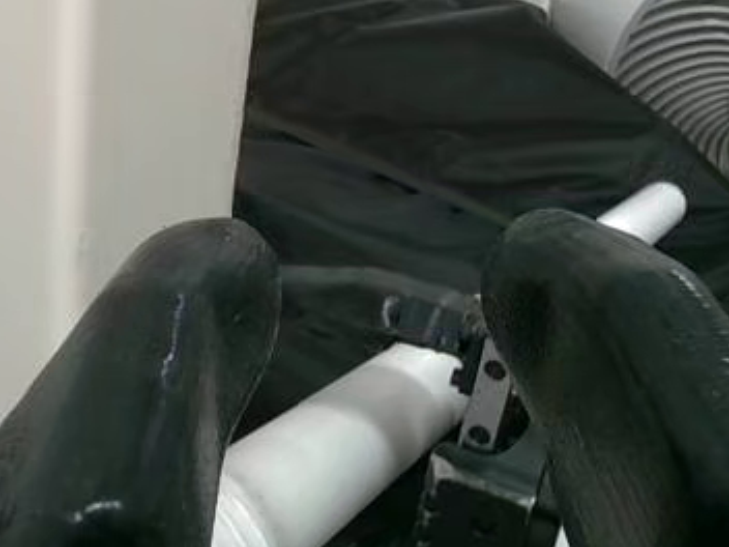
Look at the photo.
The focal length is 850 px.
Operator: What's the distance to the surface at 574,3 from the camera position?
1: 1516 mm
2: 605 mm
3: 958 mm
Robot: 2
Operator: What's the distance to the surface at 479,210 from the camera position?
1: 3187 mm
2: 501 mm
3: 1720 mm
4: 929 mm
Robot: 2
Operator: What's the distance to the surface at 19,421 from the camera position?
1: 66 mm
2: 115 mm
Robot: 1
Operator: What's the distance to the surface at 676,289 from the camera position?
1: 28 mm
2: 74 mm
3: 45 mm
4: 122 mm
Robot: 2
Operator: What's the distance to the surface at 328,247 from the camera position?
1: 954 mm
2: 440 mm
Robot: 2
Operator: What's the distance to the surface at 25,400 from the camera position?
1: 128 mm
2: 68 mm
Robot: 2
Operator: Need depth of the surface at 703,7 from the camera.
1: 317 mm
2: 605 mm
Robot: 2
